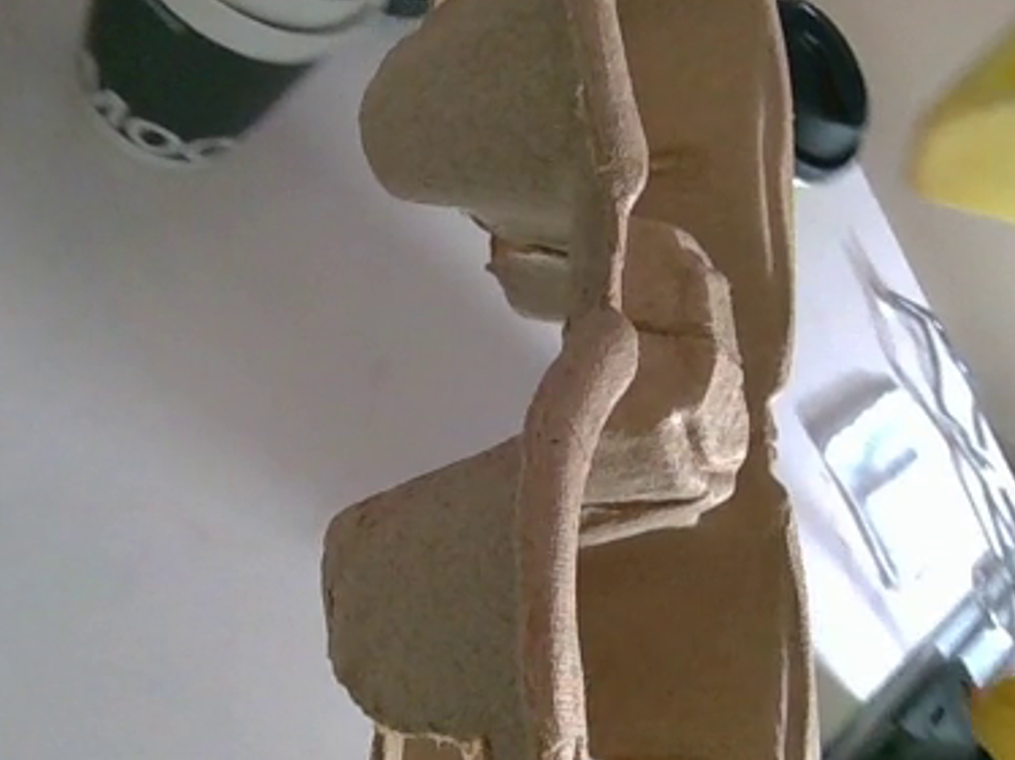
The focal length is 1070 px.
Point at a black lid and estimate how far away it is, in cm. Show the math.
Pixel: (820, 85)
Opposite edges: (817, 9), (836, 171)
Size in pixels = sqrt((836 - 817)^2 + (171 - 9)^2) = 163 px
True size: about 7.3 cm
Depth = focal length * true size / size in pixels = 1070 * 7.3 / 163 = 47.9 cm
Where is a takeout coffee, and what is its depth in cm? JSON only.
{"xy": [199, 20], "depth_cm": 32.0}
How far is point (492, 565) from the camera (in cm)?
10.0
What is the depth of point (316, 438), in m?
0.416
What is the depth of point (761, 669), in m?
0.170
